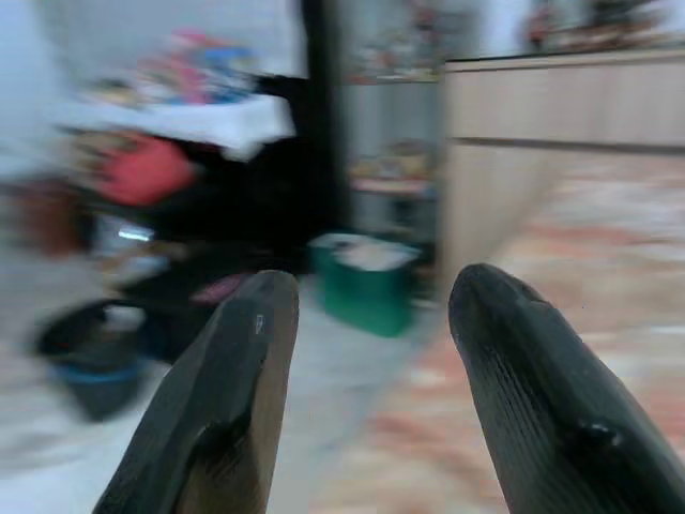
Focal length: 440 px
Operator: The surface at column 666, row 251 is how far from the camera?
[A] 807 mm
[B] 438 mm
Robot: [B] 438 mm
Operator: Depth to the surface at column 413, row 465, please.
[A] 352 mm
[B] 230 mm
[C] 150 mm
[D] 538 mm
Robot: [B] 230 mm
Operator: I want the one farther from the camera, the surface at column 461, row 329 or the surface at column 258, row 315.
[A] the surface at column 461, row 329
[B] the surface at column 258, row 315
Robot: [A] the surface at column 461, row 329
